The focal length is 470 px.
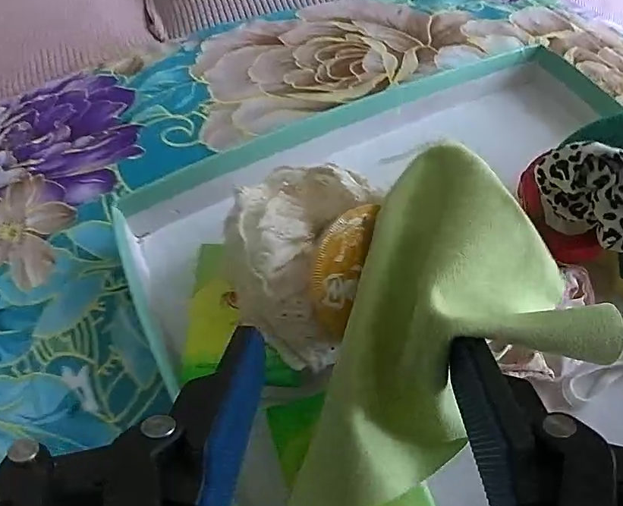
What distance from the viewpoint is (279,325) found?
168 millimetres

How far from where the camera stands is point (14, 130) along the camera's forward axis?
0.951 feet

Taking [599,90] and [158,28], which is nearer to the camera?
[599,90]

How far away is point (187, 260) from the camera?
0.22 m

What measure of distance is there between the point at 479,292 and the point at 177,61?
0.953 feet

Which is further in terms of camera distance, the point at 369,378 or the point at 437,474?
the point at 437,474

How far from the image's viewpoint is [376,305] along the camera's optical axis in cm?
12.9

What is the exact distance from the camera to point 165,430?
3.13 inches

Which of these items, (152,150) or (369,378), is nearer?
(369,378)

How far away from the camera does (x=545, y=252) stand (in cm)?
13.0

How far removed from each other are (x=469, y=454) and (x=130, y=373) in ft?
0.49

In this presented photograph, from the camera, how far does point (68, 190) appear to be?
0.831 feet

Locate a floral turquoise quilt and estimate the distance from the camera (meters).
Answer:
[38,168], 0.265 meters

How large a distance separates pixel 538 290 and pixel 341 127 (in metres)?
0.15

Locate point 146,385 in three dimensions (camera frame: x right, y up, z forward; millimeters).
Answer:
(-73, -59, 191)

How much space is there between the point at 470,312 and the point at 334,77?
23.1cm

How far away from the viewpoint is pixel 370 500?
0.12 m

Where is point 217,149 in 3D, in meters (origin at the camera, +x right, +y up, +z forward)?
(-0.056, 0.060, 0.267)
